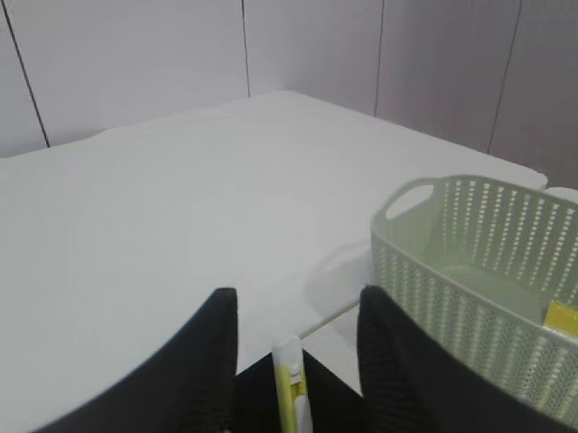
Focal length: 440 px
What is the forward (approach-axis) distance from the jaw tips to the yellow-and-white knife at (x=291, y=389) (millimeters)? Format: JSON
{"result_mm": 64}
